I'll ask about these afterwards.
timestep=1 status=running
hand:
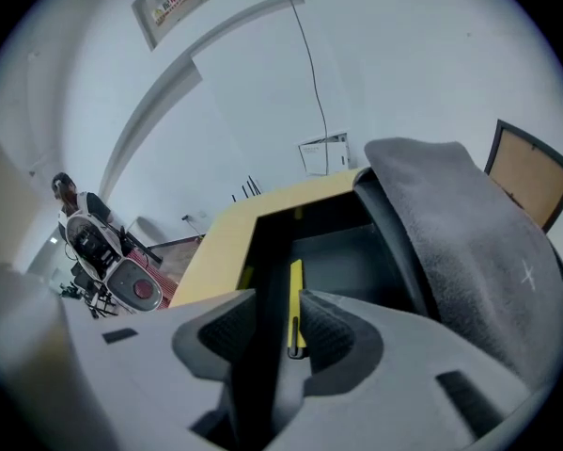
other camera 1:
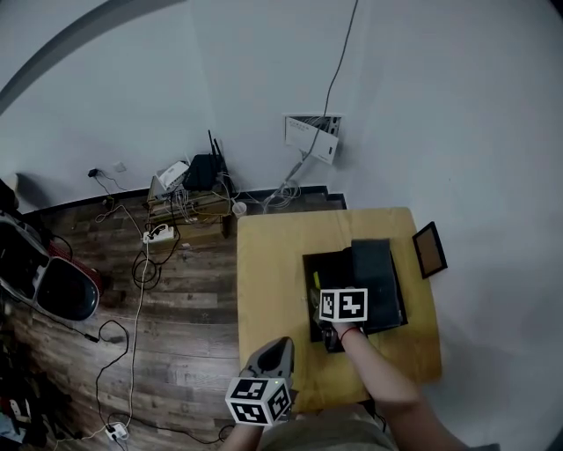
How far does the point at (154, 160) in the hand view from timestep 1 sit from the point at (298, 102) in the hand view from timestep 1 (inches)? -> The point at (298, 102) in the hand view from timestep 1 and the point at (154, 160) in the hand view from timestep 1 are 52.1 inches apart.
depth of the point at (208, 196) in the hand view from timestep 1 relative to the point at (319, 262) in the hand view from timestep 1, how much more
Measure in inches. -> Subtracting the depth of the point at (319, 262) in the hand view from timestep 1 from that of the point at (208, 196) in the hand view from timestep 1 gives 41.5 inches.
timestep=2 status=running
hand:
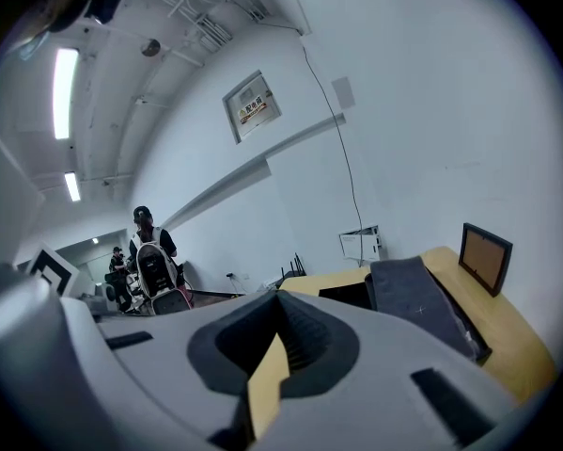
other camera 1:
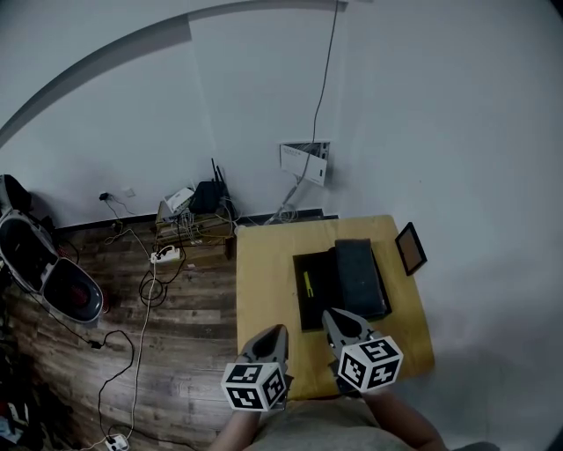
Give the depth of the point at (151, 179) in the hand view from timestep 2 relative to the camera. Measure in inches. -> The photo places the point at (151, 179) in the hand view from timestep 2 at a depth of 74.1 inches.
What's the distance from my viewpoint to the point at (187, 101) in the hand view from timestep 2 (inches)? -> The point at (187, 101) in the hand view from timestep 2 sits 47.5 inches from the camera.
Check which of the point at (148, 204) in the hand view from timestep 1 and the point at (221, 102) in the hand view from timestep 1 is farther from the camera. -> Between the point at (148, 204) in the hand view from timestep 1 and the point at (221, 102) in the hand view from timestep 1, the object deeper in the scene is the point at (148, 204) in the hand view from timestep 1.
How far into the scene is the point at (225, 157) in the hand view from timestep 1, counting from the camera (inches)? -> In camera coordinates, the point at (225, 157) in the hand view from timestep 1 has a depth of 36.9 inches.
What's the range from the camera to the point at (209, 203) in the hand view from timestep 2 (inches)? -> The range from the camera to the point at (209, 203) in the hand view from timestep 2 is 62.4 inches.
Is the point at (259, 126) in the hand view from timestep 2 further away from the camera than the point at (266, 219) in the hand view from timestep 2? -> no
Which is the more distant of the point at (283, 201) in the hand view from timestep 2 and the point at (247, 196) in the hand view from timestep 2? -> Between the point at (283, 201) in the hand view from timestep 2 and the point at (247, 196) in the hand view from timestep 2, the object deeper in the scene is the point at (247, 196) in the hand view from timestep 2.
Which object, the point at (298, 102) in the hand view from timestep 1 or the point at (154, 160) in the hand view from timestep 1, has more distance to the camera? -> Of the point at (298, 102) in the hand view from timestep 1 and the point at (154, 160) in the hand view from timestep 1, the camera is farther from the point at (154, 160) in the hand view from timestep 1.
